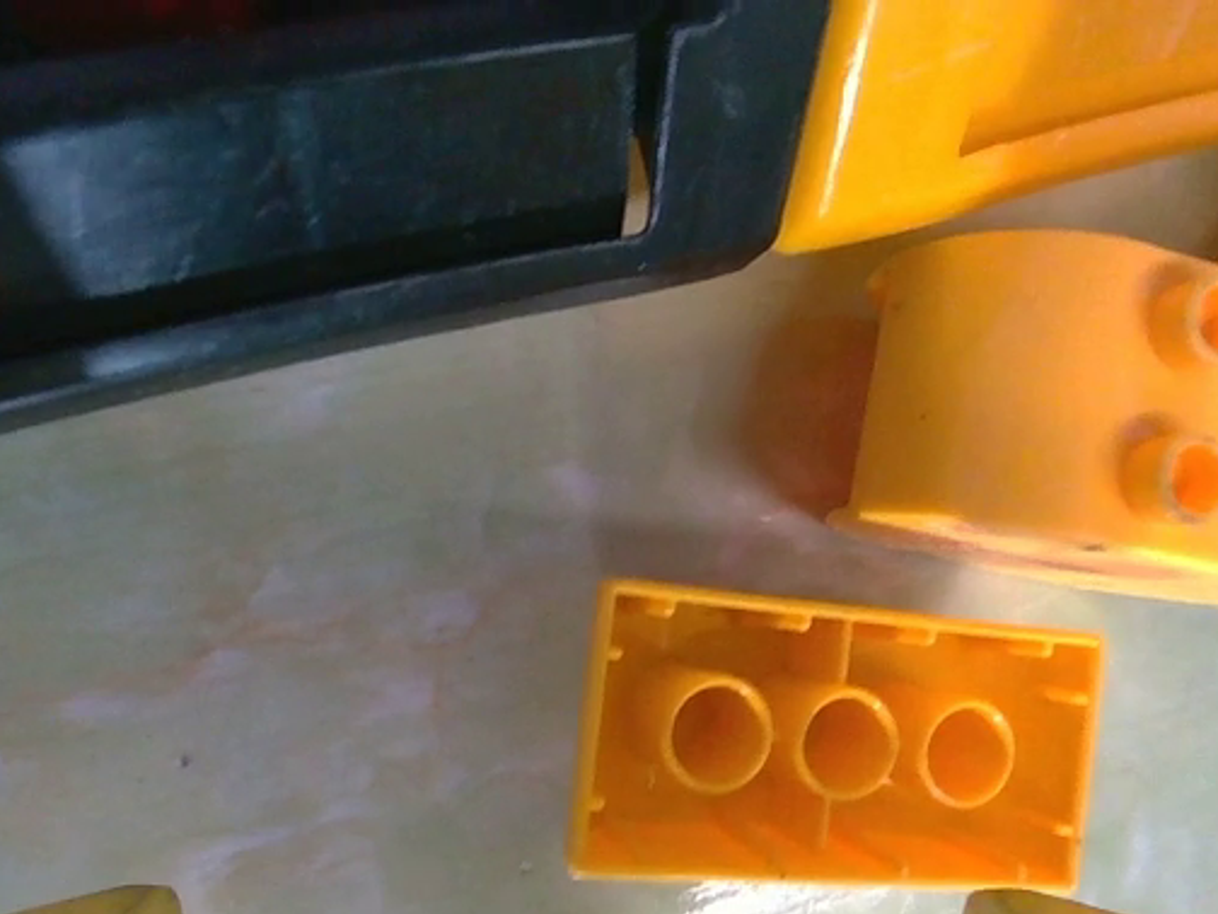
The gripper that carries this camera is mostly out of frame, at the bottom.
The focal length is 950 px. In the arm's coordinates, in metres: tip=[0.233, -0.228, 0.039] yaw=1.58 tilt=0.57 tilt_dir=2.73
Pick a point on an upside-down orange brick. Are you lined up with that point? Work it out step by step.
Upside-down orange brick: at (837, 762)
Going straight down, the gripper lands at: (517, 814)
Error right in the picture ≈ 0.035 m
Error up in the picture ≈ 0.008 m
Picture right, in the arm's axes = (cos(yaw), sin(yaw)) = (cos(1.58), sin(1.58)) = (-0.009, 1.000)
Picture up, in the arm's axes = (-sin(yaw), cos(yaw)) = (-1.000, -0.009)
Move = error right · picture right + error up · picture up = 0.035 · (-0.009, 1.000) + 0.008 · (-1.000, -0.009) = (-0.008, 0.035) m
Target = tip + move = (0.233, -0.228) + (-0.008, 0.035) = (0.225, -0.193) m
Distance to move = √((-0.008)² + 0.035²) = 0.036 m
Lined up (within 0.02 m)? 0.036 ≥ 0.02, so no
